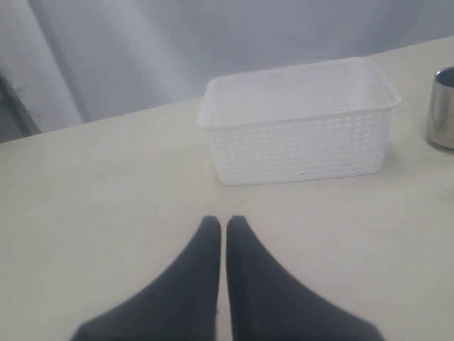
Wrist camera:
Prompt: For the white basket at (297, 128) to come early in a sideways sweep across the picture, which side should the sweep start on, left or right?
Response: right

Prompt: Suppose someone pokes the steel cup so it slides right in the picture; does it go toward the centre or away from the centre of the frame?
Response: away from the centre

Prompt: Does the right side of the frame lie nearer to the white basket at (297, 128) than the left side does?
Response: yes

